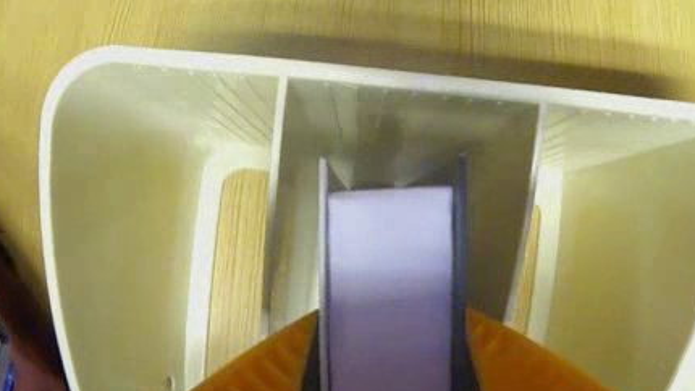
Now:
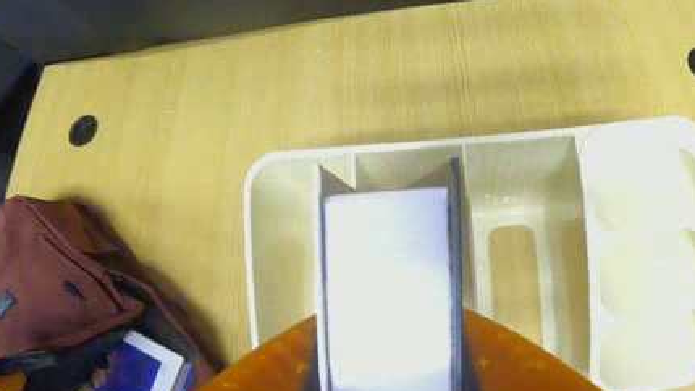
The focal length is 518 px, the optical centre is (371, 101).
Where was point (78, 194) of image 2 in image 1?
out of view
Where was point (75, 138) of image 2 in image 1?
out of view
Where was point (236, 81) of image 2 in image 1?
out of view
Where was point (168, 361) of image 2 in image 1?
out of view
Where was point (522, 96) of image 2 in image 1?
out of view
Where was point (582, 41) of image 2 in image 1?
out of view
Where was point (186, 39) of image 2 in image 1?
out of view
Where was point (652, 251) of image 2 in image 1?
out of view
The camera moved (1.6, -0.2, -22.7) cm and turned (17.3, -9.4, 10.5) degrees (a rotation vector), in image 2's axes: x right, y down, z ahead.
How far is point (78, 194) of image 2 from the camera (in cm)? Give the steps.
In image 1: out of view, so can't triangulate
Estimated depth ≈ 62.0 cm
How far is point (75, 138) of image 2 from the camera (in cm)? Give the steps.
In image 1: out of view, so can't triangulate
Estimated depth ≈ 67.1 cm
